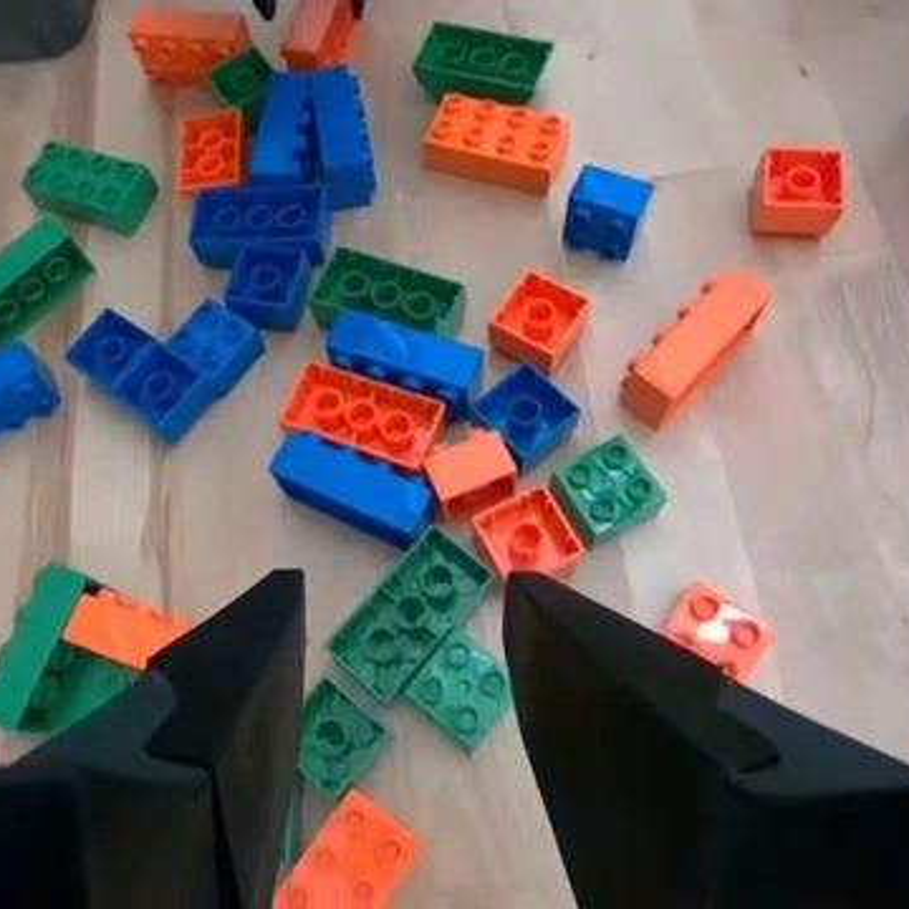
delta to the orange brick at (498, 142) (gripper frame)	right: 3 inches, up: 2 inches, forward: 12 inches
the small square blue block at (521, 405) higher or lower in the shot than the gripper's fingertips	higher
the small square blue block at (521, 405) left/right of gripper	right
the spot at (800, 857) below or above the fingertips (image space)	below
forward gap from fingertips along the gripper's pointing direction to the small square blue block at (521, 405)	9 inches
